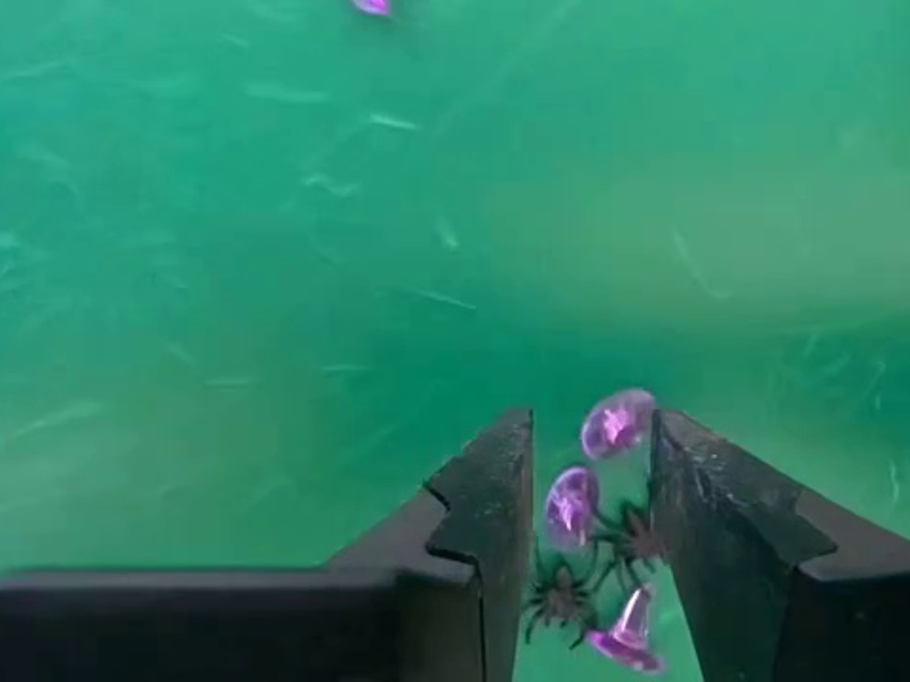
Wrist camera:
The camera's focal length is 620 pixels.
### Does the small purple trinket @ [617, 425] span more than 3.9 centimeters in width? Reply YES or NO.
NO

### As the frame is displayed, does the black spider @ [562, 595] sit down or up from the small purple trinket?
Down

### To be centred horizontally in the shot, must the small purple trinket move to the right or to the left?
Left

